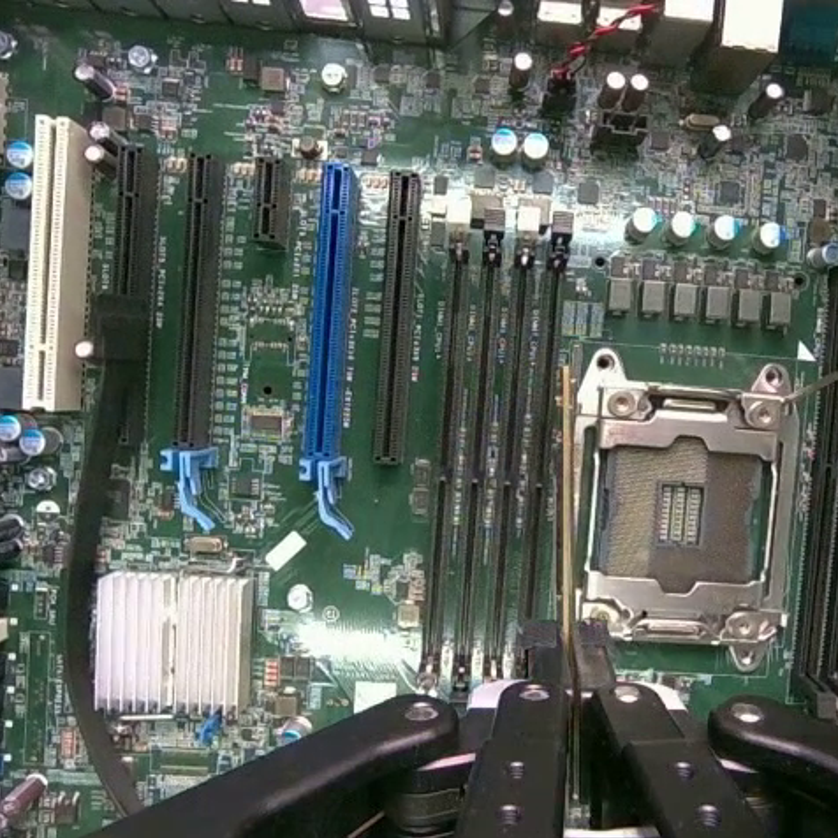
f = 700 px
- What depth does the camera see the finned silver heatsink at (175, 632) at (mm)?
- 215 mm from the camera.
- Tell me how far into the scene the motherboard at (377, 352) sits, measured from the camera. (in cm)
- That's 22.1 cm.
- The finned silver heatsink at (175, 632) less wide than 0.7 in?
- No
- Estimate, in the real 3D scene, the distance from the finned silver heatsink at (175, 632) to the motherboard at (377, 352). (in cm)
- Somewhere around 10.8 cm.
